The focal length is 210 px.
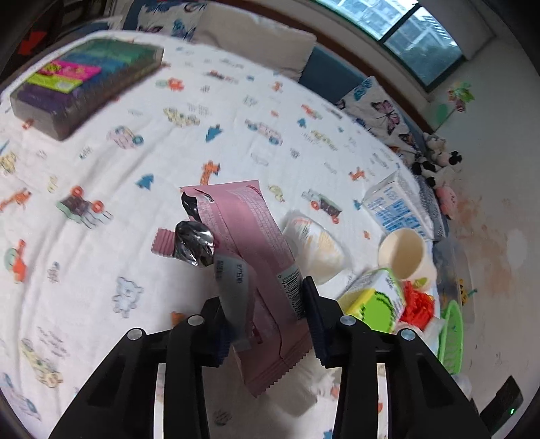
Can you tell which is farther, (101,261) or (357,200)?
(357,200)

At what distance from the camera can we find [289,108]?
1.007 ft

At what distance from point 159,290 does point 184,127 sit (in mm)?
171

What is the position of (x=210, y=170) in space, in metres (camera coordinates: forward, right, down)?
(0.187, -0.056, -0.056)

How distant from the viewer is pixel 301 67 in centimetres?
80.3

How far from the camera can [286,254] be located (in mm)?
112

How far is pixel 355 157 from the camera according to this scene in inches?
13.16

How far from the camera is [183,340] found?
6.5 centimetres

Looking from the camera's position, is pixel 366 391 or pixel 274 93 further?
pixel 274 93

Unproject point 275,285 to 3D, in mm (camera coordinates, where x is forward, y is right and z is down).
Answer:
(104, 3, 29)

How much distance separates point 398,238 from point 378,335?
211 mm

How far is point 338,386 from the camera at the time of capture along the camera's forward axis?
14.9 cm

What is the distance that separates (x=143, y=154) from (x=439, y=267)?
1.066 m

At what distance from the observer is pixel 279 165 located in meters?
0.230

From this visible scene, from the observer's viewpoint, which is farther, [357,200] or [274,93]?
[274,93]

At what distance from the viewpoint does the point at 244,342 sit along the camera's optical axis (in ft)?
0.296

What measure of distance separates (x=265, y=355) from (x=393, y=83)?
81.64 inches
